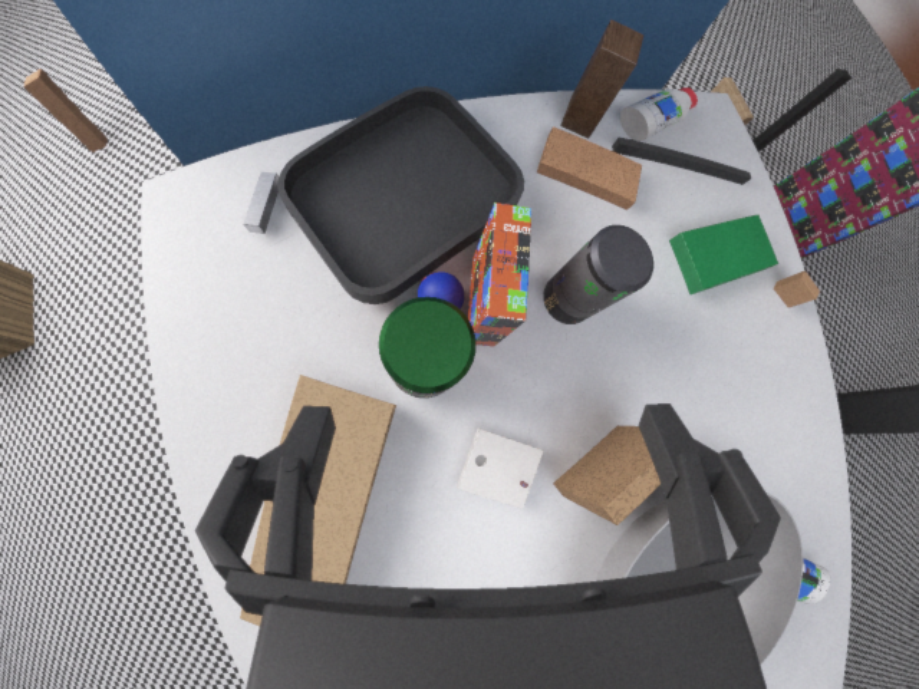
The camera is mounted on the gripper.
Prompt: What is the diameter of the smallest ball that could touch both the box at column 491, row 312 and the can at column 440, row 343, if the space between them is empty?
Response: 0.4 in.

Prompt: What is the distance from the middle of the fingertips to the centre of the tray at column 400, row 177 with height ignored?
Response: 8.8 in.

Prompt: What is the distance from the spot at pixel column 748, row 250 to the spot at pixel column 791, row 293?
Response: 3.4 in.

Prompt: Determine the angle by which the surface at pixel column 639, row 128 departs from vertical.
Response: 1 degree.

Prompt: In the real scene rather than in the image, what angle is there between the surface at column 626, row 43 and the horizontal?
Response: 0 degrees.

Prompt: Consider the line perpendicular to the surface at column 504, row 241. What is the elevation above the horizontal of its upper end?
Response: 90 degrees.

